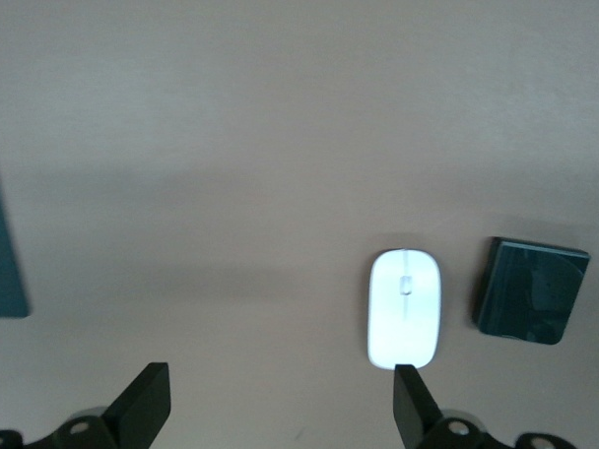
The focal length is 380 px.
How far apart are the jaw tips and the mouse near <404, 307>, in inches? Round it. Leave out the unit. 7
